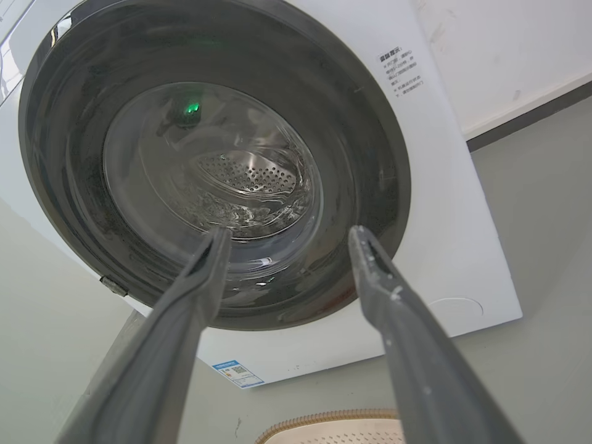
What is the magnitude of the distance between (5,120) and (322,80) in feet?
1.39

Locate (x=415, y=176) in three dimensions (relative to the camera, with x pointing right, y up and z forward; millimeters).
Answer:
(139, 54, 360)

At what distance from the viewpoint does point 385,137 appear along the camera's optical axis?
0.30 m

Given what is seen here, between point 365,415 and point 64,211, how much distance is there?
0.51m

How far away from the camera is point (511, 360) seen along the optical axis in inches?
19.59

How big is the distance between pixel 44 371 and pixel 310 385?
44.58 inches

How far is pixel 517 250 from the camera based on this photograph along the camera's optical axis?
2.070 ft

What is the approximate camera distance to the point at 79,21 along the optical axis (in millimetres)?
274

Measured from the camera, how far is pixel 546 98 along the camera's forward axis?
0.82 m

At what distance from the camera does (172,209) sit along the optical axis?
48.1cm

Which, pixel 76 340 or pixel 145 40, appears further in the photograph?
pixel 76 340

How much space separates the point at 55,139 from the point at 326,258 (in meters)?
0.37

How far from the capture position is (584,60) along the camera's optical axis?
2.483 feet

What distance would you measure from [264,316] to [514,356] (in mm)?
414

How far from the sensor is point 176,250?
0.48 m

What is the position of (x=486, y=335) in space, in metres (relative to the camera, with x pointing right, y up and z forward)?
(0.339, -0.202, 0.546)

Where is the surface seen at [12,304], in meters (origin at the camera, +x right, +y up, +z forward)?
(-1.057, -0.310, 1.060)

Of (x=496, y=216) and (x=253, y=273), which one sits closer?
(x=253, y=273)

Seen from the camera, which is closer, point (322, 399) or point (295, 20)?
point (295, 20)

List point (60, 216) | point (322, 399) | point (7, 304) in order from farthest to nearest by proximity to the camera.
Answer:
1. point (7, 304)
2. point (322, 399)
3. point (60, 216)

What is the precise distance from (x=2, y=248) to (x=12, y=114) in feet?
3.23

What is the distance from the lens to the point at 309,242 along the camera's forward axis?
0.43 meters

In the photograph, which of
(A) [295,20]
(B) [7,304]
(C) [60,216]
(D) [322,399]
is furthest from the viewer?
(B) [7,304]
